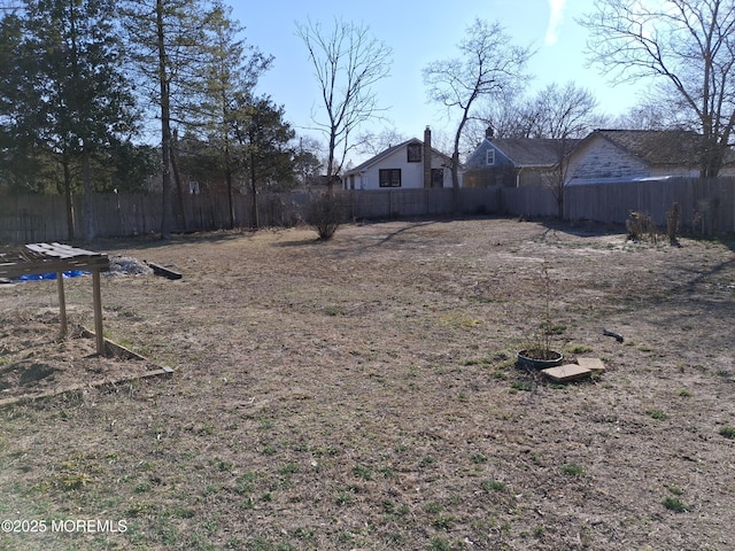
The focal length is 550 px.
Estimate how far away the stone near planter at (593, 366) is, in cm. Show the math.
Edge pixels: (577, 364), (605, 366)
Real size ≈ 23.8 cm
Apparent size = √((605 - 577)² + (366 - 364)²) = 28 px
Distance = focal length · real size / apparent size = 550 · 23.8 / 28 = 467.5 cm
